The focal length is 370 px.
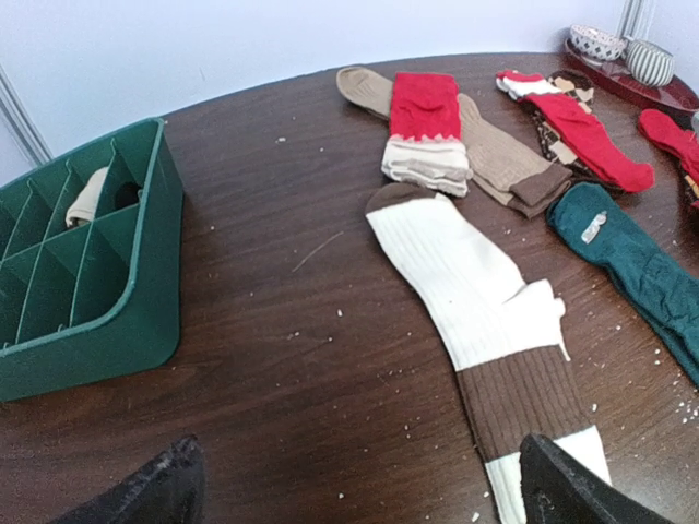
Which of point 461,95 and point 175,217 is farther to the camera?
point 461,95

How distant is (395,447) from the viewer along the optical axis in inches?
8.10

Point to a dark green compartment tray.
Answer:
(99, 317)

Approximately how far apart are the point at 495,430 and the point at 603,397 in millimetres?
88

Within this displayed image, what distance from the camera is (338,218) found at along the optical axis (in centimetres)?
31.6

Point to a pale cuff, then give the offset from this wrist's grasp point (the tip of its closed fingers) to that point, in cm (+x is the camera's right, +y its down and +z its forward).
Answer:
[425, 155], offset (6.2, -16.4, 24.2)

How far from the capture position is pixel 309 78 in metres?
0.49

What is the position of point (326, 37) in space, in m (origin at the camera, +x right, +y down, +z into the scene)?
(-0.051, -0.359, 0.482)

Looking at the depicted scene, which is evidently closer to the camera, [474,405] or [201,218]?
[474,405]

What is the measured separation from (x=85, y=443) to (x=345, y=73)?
1.613ft

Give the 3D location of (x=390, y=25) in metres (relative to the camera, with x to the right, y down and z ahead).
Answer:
(0.049, -0.392, 0.491)

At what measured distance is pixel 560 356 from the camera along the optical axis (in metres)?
0.23

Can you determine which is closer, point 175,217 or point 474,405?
point 474,405

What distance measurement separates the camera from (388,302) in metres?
0.27

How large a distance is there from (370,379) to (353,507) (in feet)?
0.27

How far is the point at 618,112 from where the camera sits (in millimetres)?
427

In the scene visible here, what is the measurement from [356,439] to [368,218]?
166mm

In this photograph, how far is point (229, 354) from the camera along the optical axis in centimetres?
24.7

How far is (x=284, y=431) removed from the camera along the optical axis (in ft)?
0.70
